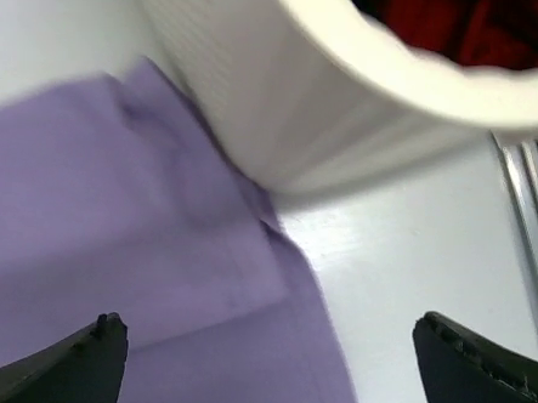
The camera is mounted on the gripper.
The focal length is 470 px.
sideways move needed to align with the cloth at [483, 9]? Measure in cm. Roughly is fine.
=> 11 centimetres right to line up with the cloth at [483, 9].
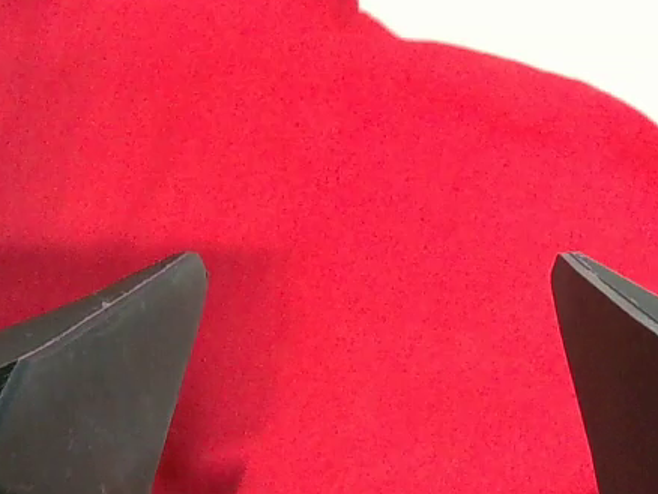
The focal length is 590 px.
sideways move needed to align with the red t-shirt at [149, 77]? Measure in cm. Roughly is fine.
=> 9 centimetres left to line up with the red t-shirt.
